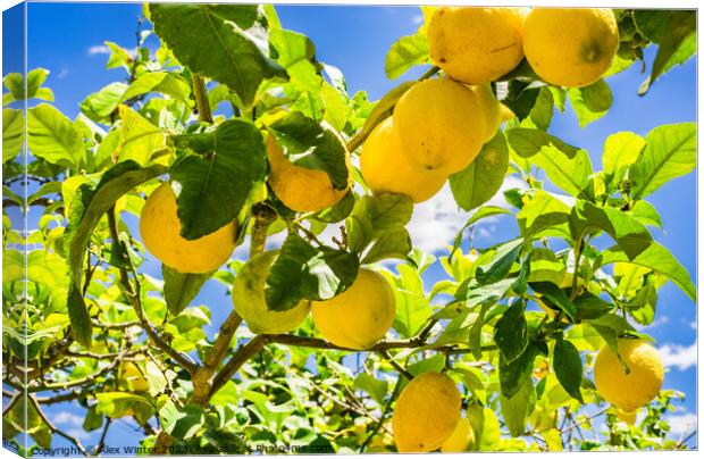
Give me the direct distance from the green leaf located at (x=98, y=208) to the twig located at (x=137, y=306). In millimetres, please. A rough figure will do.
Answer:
250mm
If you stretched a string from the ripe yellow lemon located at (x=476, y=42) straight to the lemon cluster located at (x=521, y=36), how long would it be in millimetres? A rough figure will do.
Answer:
41mm
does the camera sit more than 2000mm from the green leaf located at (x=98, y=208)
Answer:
no
